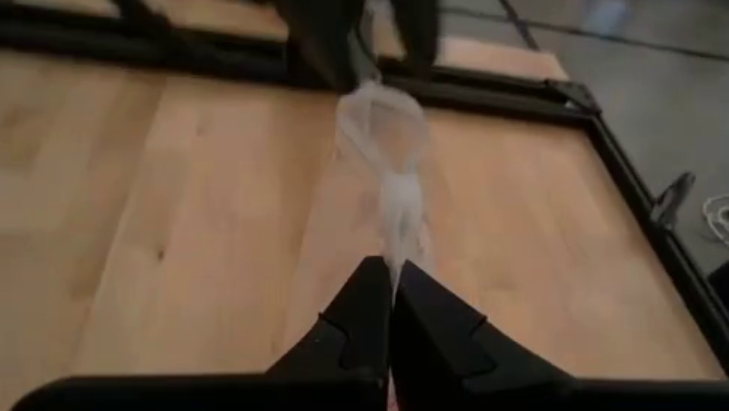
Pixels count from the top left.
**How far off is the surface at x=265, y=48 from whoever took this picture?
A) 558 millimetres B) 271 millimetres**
A) 558 millimetres

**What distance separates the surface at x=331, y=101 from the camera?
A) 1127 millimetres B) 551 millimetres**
B) 551 millimetres

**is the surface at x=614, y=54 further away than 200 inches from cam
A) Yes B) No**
B) No

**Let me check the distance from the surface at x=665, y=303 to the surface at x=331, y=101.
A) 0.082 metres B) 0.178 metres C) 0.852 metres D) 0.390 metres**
D) 0.390 metres

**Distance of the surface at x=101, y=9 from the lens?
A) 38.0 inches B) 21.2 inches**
B) 21.2 inches

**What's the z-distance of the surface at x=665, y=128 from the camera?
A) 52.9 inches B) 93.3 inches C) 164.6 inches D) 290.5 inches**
B) 93.3 inches

